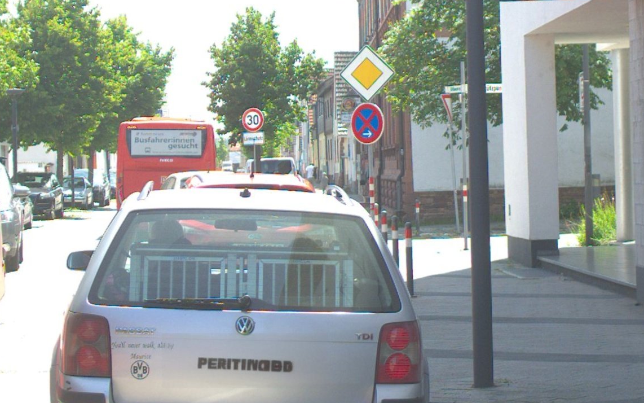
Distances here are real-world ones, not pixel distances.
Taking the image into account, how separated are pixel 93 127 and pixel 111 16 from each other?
14.2 feet

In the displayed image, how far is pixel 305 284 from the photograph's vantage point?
814 cm

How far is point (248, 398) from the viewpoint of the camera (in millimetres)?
8003

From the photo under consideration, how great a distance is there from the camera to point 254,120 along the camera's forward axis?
4962 cm

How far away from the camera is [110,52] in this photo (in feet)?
243

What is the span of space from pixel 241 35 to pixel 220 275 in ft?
139

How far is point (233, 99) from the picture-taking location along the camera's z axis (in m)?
51.0

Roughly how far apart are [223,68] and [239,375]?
42.4m

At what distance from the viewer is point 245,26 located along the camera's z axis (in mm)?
51327

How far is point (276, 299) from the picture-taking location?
27.2 ft

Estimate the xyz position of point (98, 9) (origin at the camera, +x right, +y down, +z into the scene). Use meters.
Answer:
(-8.66, -7.36, 74.68)

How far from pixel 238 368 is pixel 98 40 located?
2585 inches

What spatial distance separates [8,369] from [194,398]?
280 inches

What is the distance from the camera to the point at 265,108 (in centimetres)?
4988

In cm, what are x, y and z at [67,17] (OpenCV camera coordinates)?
(-968, -694, 7347)

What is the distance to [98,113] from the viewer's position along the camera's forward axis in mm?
74631

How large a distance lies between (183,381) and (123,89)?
6559 cm

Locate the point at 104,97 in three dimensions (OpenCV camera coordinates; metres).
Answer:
(-8.25, -3.92, 73.18)
